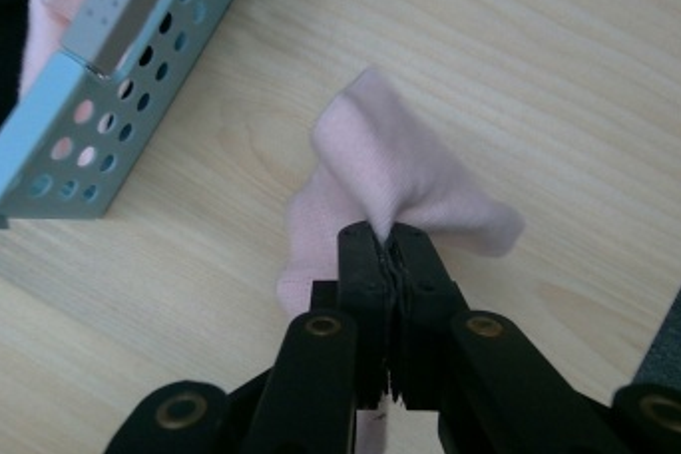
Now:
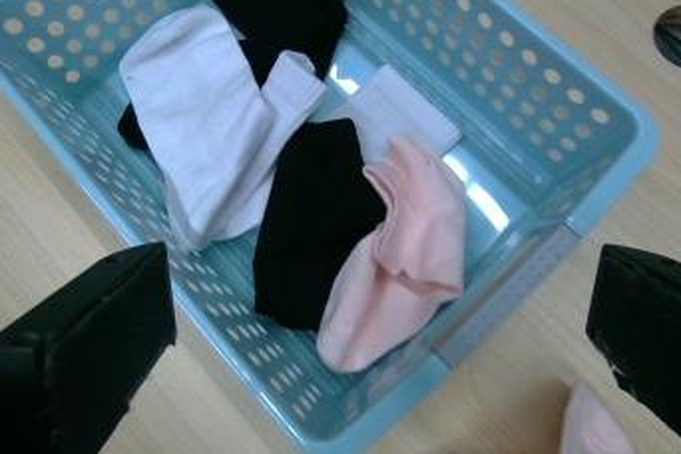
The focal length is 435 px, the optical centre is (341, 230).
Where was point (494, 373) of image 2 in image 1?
[280, 132]
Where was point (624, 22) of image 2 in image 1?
out of view
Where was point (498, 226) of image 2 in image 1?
out of view
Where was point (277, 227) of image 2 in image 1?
out of view
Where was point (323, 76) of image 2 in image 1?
out of view
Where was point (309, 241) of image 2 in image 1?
out of view
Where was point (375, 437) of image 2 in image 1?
[5, 183]
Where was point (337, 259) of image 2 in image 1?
[25, 38]
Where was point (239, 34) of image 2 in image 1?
out of view
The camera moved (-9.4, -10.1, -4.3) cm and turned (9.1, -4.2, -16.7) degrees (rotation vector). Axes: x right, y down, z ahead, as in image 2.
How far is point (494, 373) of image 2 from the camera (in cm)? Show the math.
In image 1: (280, 132)
Lens distortion: small
With the camera's turn undone = (280, 132) rotated by (-9.1, 4.2, 16.7) degrees = (333, 194)
Shift in y = 194 − 373 = -179 px
Pixels from centre = 194 − 230 = -36 px
Depth = (focal length × move down − pixels from centre × move ahead) ÷ shift = (435 × (-10.1) − (-36) × (-4.3)) ÷ (-179) = (-4393.5 − 154.8) ÷ (-179) = -4548.3 ÷ (-179) = 25.4 cm
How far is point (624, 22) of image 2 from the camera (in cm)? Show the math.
In image 1: out of view, so can't triangulate
Depth ≈ 29.3 cm
